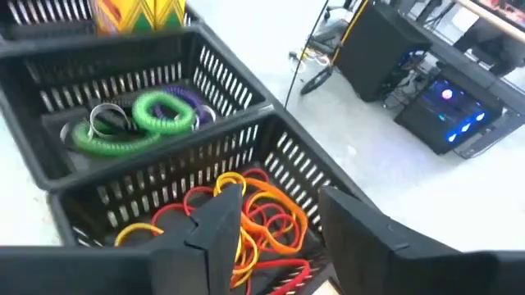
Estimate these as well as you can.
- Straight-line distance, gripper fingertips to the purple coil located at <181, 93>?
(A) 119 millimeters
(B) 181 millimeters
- B
